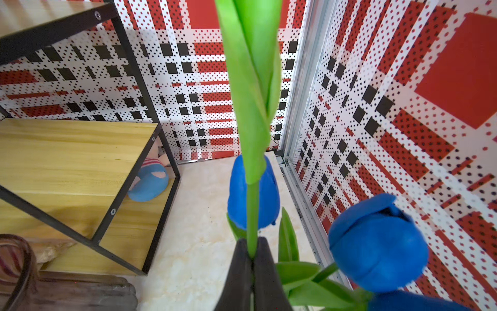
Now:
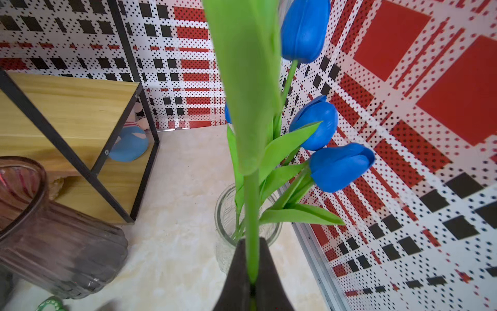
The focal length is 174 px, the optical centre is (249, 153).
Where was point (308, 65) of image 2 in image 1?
[347, 94]
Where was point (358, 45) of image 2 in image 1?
[423, 75]
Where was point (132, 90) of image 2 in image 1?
[149, 132]
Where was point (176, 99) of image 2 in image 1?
[199, 130]
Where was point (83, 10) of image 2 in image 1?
[109, 57]
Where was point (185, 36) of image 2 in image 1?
[206, 70]
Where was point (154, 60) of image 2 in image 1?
[176, 95]
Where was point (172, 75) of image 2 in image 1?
[193, 108]
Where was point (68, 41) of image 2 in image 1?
[97, 86]
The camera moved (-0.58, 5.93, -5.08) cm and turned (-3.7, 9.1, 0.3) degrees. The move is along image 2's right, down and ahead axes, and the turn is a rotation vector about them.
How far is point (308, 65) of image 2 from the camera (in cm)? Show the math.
Same point in image 1: (347, 94)
Lens distortion: small, but non-square pixels can throw off triangulation
Estimated depth ≈ 38.0 cm
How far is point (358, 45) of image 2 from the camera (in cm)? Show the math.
Same point in image 1: (423, 75)
Lens distortion: small, but non-square pixels can throw off triangulation
Estimated depth ≈ 27.0 cm
